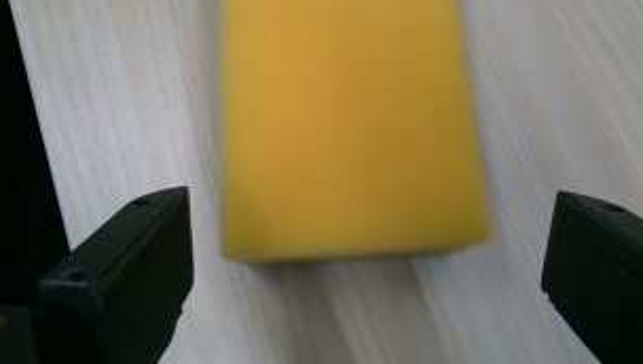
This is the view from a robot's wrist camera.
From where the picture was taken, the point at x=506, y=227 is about 152 mm away.
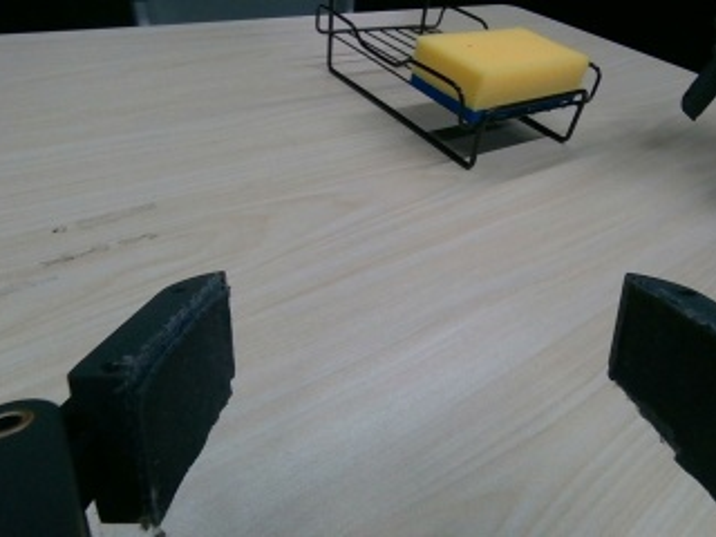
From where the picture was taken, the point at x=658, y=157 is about 378 mm away.
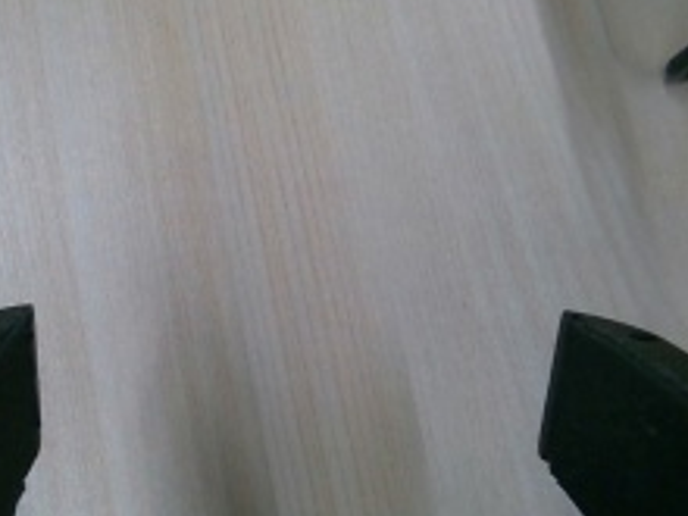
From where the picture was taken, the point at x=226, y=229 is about 144 mm away.
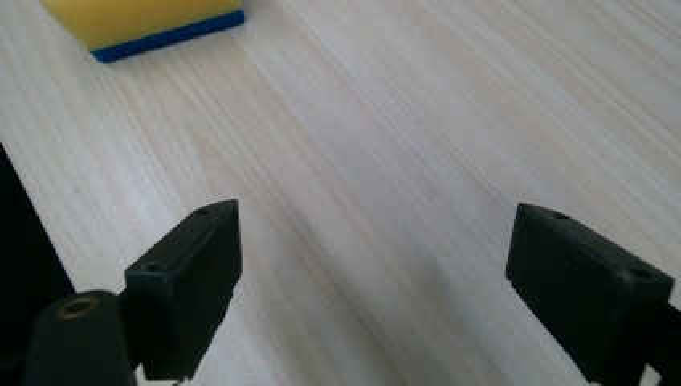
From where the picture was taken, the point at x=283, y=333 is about 126 mm away.
